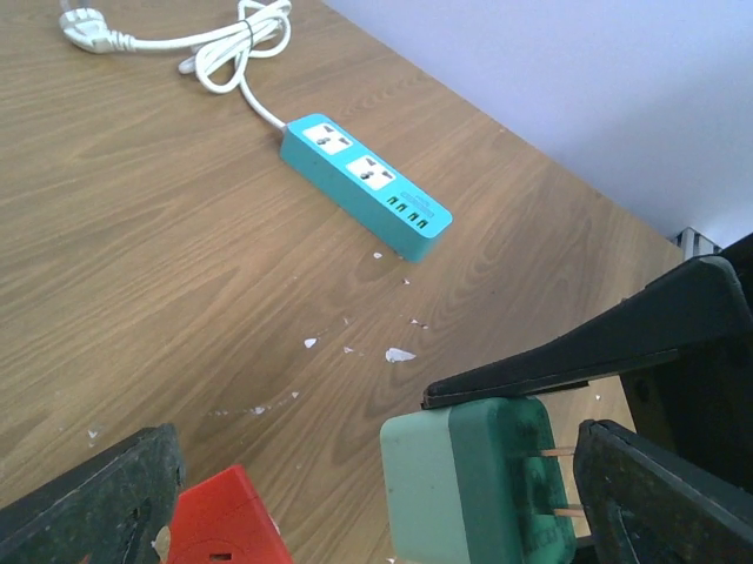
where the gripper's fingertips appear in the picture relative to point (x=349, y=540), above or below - Above.
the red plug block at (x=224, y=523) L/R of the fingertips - Left.
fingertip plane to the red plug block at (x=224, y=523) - 0.05 metres.
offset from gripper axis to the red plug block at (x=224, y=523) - Left: 0.06 metres, down: 0.08 metres.
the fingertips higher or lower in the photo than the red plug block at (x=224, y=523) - Higher.
